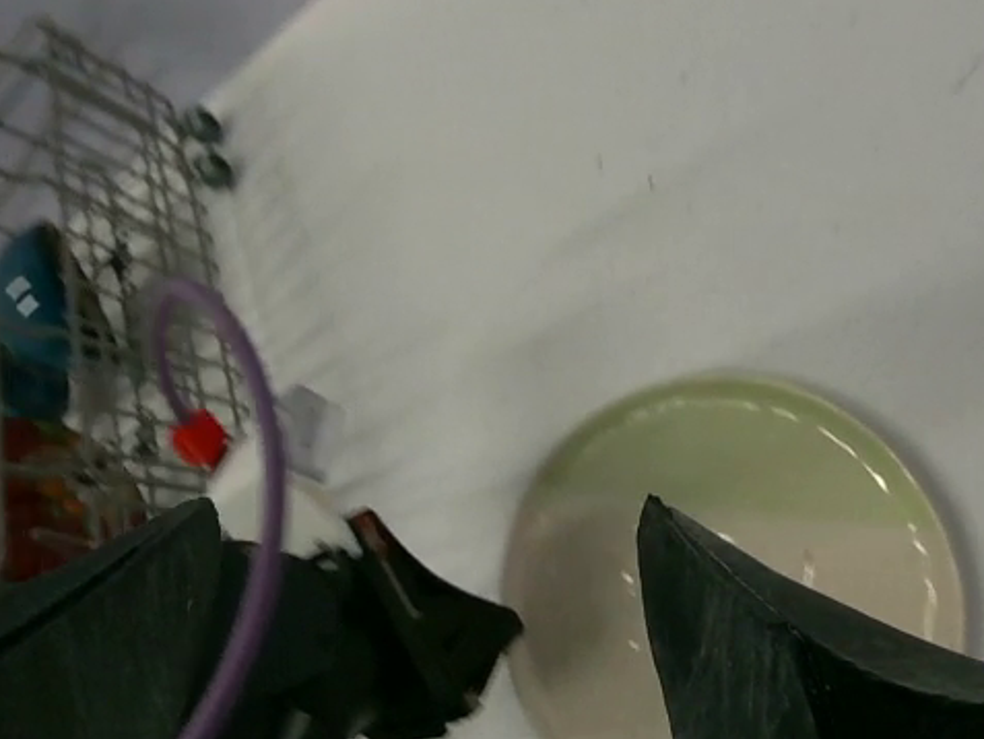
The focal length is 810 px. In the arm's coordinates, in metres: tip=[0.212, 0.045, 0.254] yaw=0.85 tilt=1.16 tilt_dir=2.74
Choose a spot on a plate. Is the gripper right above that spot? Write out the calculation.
Plate: pixel (751, 455)
Going straight down, the gripper lands at: (800, 550)
Offset right in the picture ≈ -0.019 m
Offset up in the picture ≈ 0.044 m
Picture right, in the arm's axes = (cos(yaw), sin(yaw)) = (cos(0.85), sin(0.85)) = (0.660, 0.751)
Picture up, in the arm's axes = (-sin(yaw), cos(yaw)) = (-0.751, 0.660)
Move = offset right · picture right + offset up · picture up = -0.019 · (0.660, 0.751) + 0.044 · (-0.751, 0.660) = (-0.046, 0.015) m
Target = tip + move = (0.212, 0.045) + (-0.046, 0.015) = (0.166, 0.060) m
Length of the move = √((-0.046)² + 0.015²) = 0.048 m
Lined up (within 0.02 m)? 0.048 ≥ 0.02, so no
